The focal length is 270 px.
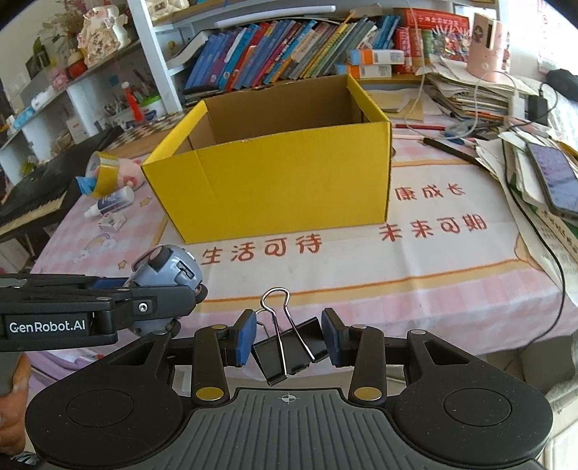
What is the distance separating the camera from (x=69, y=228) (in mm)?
430

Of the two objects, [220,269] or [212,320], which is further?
[220,269]

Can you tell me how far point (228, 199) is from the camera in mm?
262

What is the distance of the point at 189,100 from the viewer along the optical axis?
643 millimetres

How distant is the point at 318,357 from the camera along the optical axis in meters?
0.125

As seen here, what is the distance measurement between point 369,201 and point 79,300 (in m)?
0.249

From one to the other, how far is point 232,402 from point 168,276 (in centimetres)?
11.1

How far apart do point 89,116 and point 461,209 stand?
1.129 m

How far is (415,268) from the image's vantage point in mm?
236

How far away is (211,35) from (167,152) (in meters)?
0.553

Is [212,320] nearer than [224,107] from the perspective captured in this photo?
Yes

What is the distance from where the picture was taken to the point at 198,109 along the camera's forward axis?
1.140ft

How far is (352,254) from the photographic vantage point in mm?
261

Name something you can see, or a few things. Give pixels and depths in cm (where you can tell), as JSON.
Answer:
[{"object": "box", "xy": [274, 188], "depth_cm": 25.1}, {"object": "black binder clip", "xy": [289, 352], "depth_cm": 12.6}, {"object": "tape roll", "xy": [104, 174], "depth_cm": 38.9}, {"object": "toy truck", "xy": [165, 269], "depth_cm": 14.4}, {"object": "phone", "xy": [552, 180]}]

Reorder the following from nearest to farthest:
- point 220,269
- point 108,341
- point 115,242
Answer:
point 108,341
point 220,269
point 115,242

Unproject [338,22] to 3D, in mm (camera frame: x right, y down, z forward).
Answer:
(127, -596, 509)

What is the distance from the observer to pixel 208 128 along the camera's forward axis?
383mm

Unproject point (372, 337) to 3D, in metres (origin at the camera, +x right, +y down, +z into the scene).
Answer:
(0.028, 0.030, 0.086)
